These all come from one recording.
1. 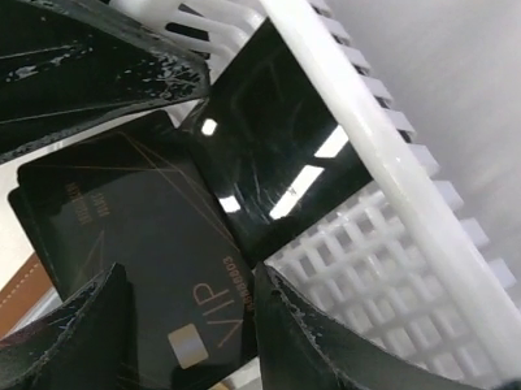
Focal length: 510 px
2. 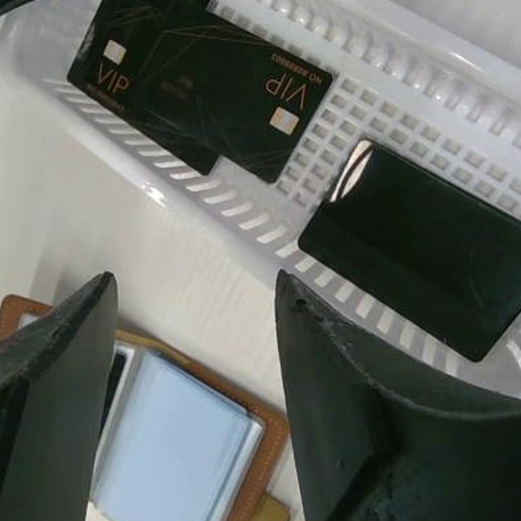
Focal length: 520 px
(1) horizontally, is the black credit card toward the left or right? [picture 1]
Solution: Left.
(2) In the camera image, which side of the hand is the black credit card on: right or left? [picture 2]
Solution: Right.
